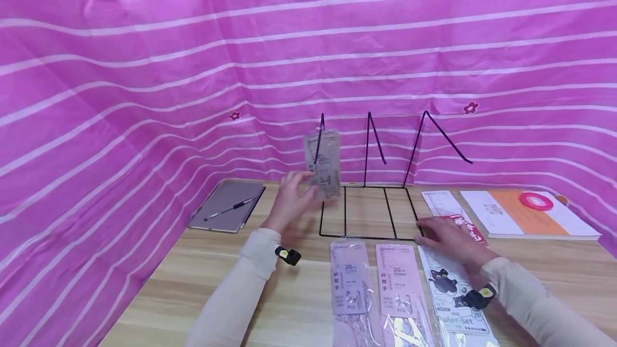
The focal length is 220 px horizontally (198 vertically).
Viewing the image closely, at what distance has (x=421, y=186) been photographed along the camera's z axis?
0.694 m

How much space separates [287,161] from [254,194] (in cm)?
15.5

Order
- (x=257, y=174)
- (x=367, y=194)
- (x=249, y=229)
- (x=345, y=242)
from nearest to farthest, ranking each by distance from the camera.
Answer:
(x=345, y=242) < (x=249, y=229) < (x=367, y=194) < (x=257, y=174)

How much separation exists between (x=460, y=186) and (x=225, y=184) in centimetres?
74.5

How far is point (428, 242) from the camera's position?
50.3cm

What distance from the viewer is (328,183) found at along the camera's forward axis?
1.898 ft

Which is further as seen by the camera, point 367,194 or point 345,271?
point 367,194

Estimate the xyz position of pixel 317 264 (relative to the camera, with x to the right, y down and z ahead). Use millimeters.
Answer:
(14, 227, 508)

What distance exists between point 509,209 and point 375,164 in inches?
14.25

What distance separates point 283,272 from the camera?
494 millimetres

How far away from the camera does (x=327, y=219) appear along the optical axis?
61.2 cm

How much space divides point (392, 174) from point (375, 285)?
36.6cm

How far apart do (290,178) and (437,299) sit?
15.36 inches

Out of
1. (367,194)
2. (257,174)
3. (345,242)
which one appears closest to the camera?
(345,242)

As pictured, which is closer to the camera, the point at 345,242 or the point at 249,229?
the point at 345,242

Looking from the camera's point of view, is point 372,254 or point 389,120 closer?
point 372,254

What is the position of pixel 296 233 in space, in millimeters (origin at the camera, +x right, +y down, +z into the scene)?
(-39, 173, 584)

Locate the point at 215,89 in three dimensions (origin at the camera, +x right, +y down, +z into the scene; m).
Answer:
(-0.224, -0.216, 0.520)

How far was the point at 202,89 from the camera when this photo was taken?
49.2 centimetres

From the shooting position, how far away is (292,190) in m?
0.487

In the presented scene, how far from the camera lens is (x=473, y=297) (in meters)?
0.402

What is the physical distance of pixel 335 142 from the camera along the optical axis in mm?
504

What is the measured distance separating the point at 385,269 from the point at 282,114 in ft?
1.523
